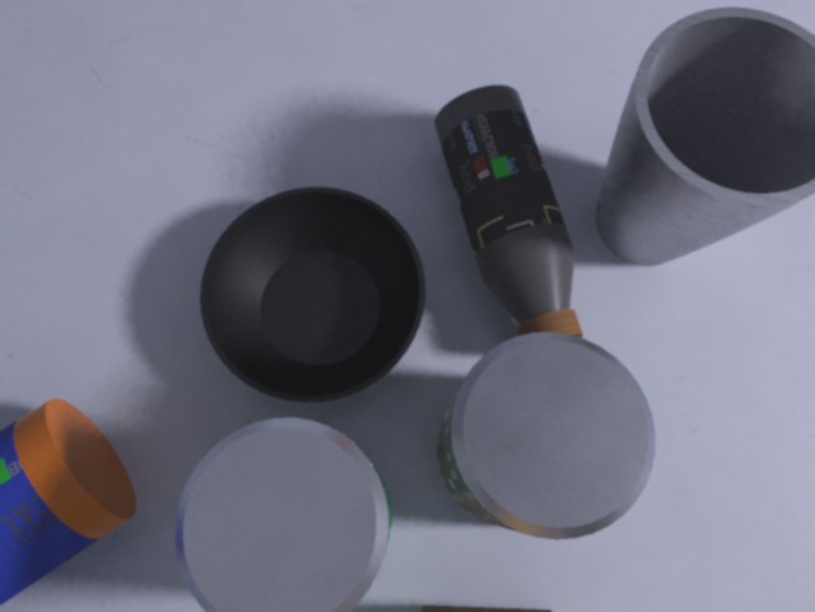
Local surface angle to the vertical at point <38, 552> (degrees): 33
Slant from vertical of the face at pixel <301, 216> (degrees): 35
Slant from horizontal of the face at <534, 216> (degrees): 10
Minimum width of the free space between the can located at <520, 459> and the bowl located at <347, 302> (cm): 3.2
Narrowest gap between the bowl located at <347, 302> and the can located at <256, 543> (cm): 1.5
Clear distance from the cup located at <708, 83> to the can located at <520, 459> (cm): 7.0
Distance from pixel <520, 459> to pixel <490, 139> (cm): 17.2
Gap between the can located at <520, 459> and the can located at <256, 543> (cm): 2.7
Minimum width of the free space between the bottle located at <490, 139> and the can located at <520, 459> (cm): 1.0
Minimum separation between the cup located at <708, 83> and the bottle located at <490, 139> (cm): 2.1
